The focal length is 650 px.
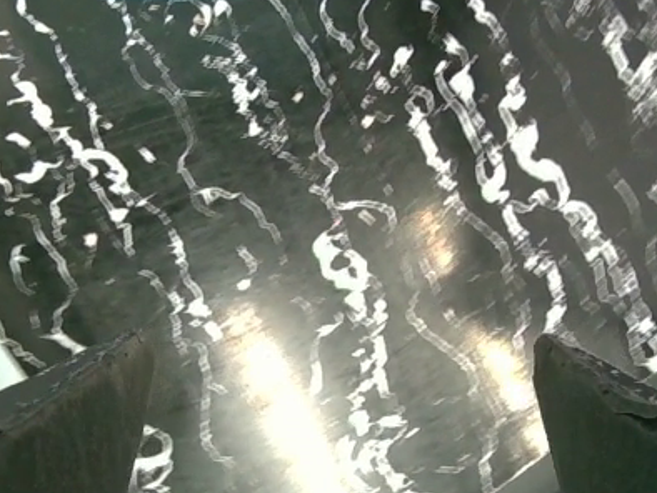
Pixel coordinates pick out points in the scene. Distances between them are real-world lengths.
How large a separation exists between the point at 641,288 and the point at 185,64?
1.186 feet

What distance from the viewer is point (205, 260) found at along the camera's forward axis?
390 millimetres

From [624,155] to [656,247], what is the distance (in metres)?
0.075

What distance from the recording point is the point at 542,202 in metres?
0.464

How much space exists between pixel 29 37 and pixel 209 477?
27.3 centimetres

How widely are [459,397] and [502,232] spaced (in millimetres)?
118

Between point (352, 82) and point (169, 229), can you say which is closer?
point (169, 229)

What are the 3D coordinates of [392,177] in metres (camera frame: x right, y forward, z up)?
(0.043, 0.433, 0.046)

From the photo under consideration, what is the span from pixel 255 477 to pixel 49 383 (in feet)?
0.974

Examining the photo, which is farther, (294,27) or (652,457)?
(294,27)

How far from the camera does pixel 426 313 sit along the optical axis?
0.425 metres

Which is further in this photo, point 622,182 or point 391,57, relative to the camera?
point 622,182

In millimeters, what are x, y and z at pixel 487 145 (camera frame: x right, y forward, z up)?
(113, 458, 71)

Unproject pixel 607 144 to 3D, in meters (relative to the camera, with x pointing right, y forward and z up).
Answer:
(0.214, 0.489, 0.078)

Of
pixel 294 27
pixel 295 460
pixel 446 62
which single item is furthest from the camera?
pixel 446 62

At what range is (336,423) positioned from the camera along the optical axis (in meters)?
0.398

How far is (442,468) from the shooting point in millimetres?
413

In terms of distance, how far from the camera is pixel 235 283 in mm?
393

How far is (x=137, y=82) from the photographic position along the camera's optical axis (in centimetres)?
39.4

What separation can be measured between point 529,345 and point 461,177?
0.126 metres

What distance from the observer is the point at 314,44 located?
43.1 cm

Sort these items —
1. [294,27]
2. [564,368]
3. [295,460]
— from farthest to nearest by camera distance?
[294,27], [295,460], [564,368]

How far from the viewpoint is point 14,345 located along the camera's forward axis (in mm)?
354
